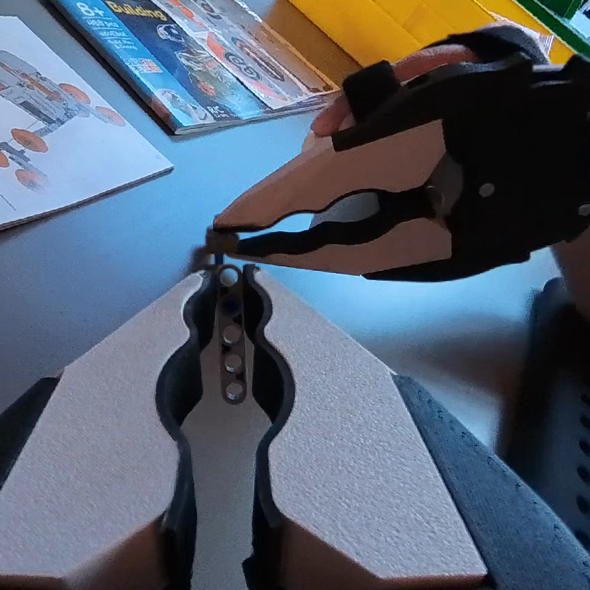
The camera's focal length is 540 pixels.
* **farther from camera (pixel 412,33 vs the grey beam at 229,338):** pixel 412,33
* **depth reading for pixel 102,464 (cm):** 7.5
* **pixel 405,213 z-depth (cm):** 24.2
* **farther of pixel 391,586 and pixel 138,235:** pixel 138,235
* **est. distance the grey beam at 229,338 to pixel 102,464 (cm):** 7.0
